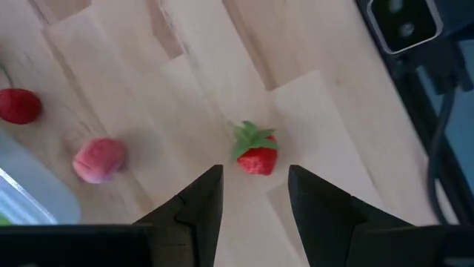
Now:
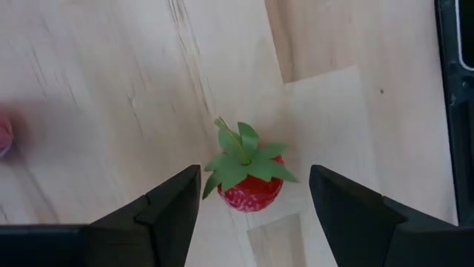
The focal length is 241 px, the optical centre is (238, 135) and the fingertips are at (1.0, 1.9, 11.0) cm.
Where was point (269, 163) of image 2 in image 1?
[264, 141]
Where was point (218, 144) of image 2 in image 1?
[234, 137]
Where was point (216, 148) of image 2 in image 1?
[233, 140]
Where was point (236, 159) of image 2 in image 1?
[244, 143]
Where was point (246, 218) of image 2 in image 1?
[263, 182]
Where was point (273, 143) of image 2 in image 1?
[266, 129]
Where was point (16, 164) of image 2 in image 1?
[126, 173]
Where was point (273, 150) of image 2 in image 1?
[266, 132]
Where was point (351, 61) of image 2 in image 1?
[311, 66]
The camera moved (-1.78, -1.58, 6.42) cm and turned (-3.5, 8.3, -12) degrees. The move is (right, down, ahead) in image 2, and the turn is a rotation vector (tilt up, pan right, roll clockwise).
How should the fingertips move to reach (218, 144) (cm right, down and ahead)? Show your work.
In image 1: (234, 137)
Lens distortion: small
Corrected for the turn = (234, 137) rotated by (3.5, -8.3, 12) degrees = (200, 118)
Shift in y = 118 - 144 = -26 px
Pixels from centre = 118 - 135 = -17 px
Depth = (focal length * move down - pixels from centre * move ahead) / shift = (241 * (-1.58) - (-17) * 6.42) / (-26) = (-380.78 - (-109.14)) / (-26) = -271.64 / (-26) = 10.4 cm
Right of the camera = (x - centre x) * depth / focal length = (218 - 238) * 10.4 / 241 = -0.9 cm
Down from the camera = (y - centre y) * depth / focal length = (144 - 135) * 10.4 / 241 = 0.4 cm
Offset = (right, down, depth) - fingertips = (-0.9, 0.4, 10.4) - (1.0, 1.9, 11.0) = (-1.9, -1.5, -0.6) cm
Would the fingertips close on that exact spot? maybe
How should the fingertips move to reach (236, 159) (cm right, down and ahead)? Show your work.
In image 1: (244, 143)
Lens distortion: small
Corrected for the turn = (244, 143) rotated by (3.5, -8.3, 12) degrees = (209, 126)
Shift in y = 126 - 159 = -33 px
Pixels from centre = 126 - 135 = -9 px
Depth = (focal length * move down - pixels from centre * move ahead) / shift = (241 * (-1.58) - (-9) * 6.42) / (-33) = (-380.78 - (-57.78)) / (-33) = -323 / (-33) = 9.8 cm
Right of the camera = (x - centre x) * depth / focal length = (236 - 238) * 9.8 / 241 = -0.1 cm
Down from the camera = (y - centre y) * depth / focal length = (159 - 135) * 9.8 / 241 = 1.0 cm
Offset = (right, down, depth) - fingertips = (-0.1, 1.0, 9.8) - (1.0, 1.9, 11.0) = (-1.1, -0.9, -1.2) cm
Would the fingertips close on that exact spot? maybe
